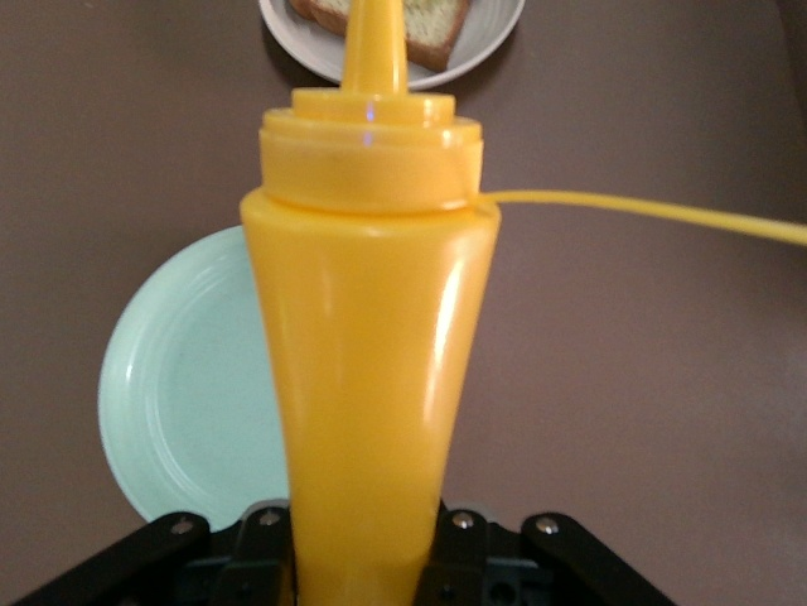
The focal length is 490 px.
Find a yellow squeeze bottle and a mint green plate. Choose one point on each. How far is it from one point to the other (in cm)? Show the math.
Yellow squeeze bottle: at (371, 230), depth ~ 7.1 cm
Mint green plate: at (192, 438), depth ~ 29.9 cm
Offset across the image ~ 15.7 cm
Depth offset = 29.9 - 7.1 = 22.8 cm
Straight-line distance = sqrt(offset across the image**2 + depth offset**2) = sqrt(15.7**2 + 22.8**2) = 27.7 cm
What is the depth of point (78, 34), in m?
0.38
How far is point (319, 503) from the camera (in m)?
0.10
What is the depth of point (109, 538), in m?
0.29
